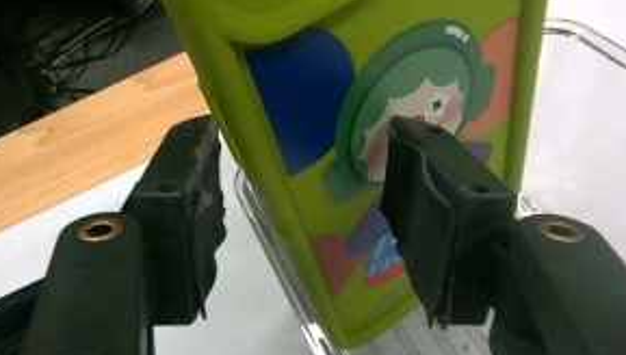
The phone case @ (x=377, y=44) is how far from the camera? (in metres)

Roughly 0.09 metres.

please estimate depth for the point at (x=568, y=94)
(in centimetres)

Roughly 21 centimetres.

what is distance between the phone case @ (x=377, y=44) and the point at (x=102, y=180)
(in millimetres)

Roughly 200 millimetres.

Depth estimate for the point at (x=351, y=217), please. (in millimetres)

Roughly 111 millimetres.

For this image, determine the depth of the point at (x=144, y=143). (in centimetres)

Roughly 26 centimetres.

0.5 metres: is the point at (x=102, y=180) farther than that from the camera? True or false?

False.

